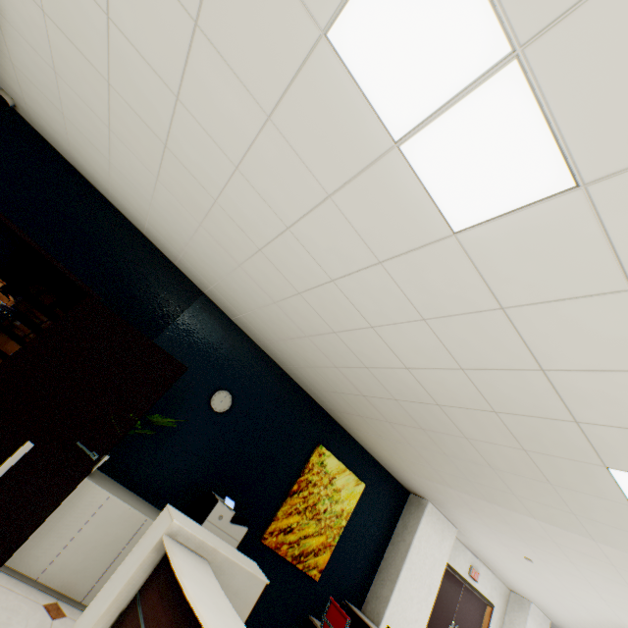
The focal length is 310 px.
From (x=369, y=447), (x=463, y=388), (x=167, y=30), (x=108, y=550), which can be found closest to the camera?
(x=167, y=30)

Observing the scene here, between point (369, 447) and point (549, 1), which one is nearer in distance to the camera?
point (549, 1)

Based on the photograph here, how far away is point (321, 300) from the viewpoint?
8.70 feet

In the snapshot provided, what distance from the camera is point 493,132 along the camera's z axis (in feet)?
3.74

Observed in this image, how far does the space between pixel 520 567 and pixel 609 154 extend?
6.69m

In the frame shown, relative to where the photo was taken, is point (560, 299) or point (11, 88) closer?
point (560, 299)

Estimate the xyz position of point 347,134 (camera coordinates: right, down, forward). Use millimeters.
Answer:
(157, -832, 1458)

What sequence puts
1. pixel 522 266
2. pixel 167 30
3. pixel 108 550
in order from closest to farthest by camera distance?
pixel 522 266, pixel 167 30, pixel 108 550

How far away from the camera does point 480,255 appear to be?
1519 mm

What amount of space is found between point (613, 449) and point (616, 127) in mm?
1979

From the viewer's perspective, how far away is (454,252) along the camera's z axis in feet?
5.21

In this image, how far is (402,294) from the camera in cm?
203

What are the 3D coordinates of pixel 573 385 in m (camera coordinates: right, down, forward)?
(1.46, 0.40, 1.77)

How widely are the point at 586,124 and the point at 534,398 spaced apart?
1.65 meters

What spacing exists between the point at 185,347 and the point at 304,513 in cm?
290

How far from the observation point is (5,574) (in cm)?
255

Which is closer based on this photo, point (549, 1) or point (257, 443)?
point (549, 1)

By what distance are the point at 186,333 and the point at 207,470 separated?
1743mm

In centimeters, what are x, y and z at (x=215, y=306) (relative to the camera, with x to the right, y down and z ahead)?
(-134, -10, 426)

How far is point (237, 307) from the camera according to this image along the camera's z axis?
388cm

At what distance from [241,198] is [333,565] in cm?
525

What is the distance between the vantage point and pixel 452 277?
5.59 feet

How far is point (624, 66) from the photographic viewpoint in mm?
863
